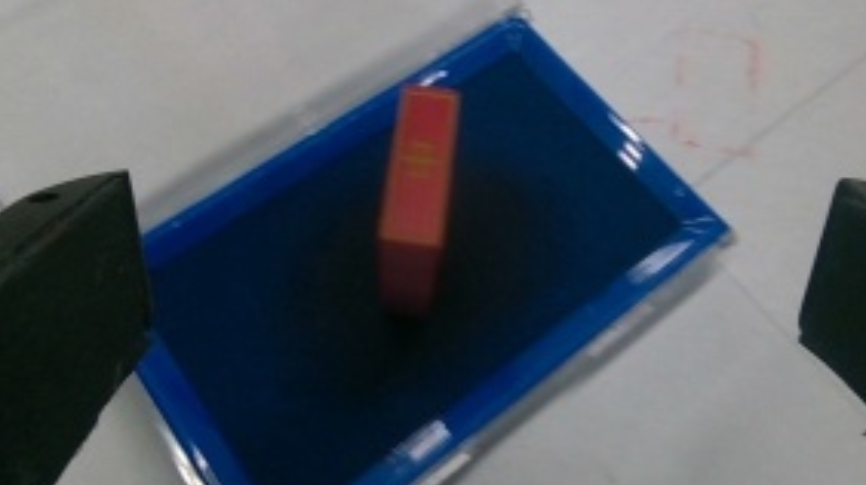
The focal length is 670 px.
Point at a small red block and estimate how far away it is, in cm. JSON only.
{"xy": [419, 176], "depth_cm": 12.0}
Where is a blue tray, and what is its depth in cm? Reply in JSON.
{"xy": [323, 397], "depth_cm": 14.5}
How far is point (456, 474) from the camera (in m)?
0.153
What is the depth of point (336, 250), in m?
0.158
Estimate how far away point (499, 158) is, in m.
0.169
